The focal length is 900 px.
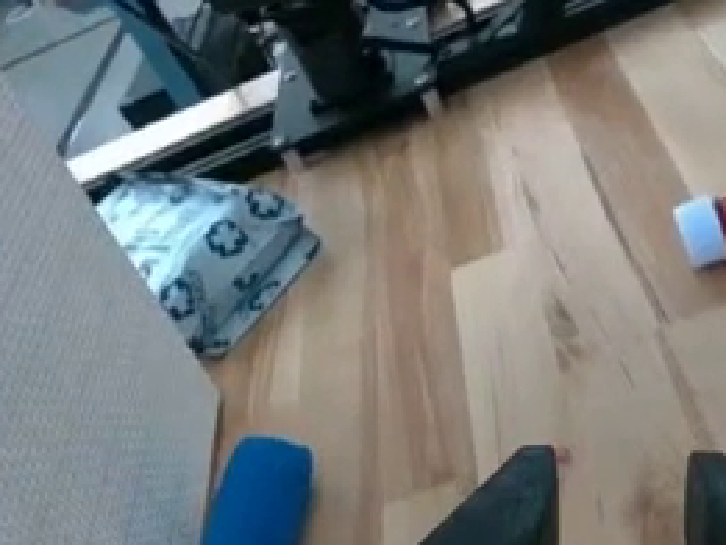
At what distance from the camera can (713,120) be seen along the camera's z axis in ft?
1.610

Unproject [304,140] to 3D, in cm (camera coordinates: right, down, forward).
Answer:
(-3.8, -9.4, 67.9)

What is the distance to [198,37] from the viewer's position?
2035mm

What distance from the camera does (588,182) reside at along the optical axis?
50.4 cm

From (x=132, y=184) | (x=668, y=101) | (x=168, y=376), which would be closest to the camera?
(x=168, y=376)

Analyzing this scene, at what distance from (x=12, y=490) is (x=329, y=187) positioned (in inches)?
14.29

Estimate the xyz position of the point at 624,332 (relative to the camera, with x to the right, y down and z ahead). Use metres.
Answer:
(0.119, 0.027, 0.397)

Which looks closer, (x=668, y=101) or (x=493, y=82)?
(x=668, y=101)

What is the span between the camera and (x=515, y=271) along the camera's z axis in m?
0.471

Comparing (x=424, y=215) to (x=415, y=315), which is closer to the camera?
(x=415, y=315)

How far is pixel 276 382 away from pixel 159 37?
4.970 ft

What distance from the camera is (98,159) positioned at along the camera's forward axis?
840mm

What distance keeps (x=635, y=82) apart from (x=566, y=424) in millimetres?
281

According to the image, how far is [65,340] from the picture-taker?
384 millimetres

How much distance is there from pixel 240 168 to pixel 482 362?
0.340m

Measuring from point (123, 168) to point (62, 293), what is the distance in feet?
1.357

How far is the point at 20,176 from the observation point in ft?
1.305

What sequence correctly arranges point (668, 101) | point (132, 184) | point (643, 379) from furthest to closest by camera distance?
point (132, 184) → point (668, 101) → point (643, 379)

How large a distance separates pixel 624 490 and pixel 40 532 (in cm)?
20.6

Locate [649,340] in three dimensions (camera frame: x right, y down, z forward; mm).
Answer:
(127, 30, 386)

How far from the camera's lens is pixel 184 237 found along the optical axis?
57.1cm

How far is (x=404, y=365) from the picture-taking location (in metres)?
0.457
